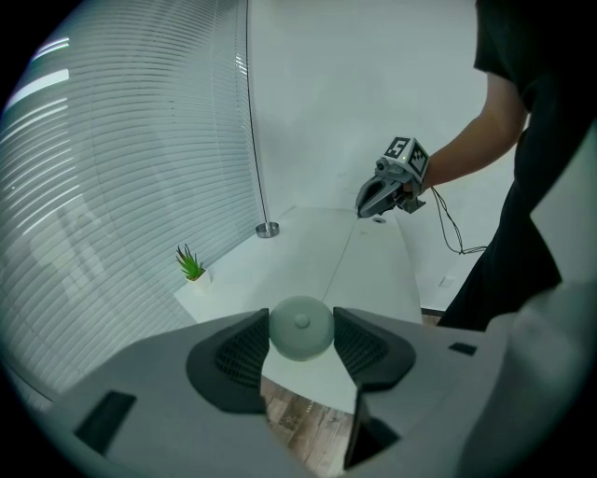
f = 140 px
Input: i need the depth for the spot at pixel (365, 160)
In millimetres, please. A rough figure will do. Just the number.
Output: 656
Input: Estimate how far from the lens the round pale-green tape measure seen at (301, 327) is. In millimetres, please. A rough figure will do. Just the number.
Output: 90
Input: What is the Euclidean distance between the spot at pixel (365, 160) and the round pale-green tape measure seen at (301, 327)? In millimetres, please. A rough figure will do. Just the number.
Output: 825
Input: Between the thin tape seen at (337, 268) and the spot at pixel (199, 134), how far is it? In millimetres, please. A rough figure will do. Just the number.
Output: 628
